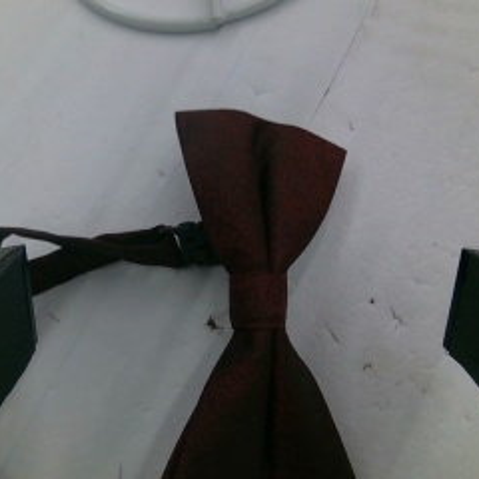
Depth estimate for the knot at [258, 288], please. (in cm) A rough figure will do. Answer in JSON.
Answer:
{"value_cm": 12}
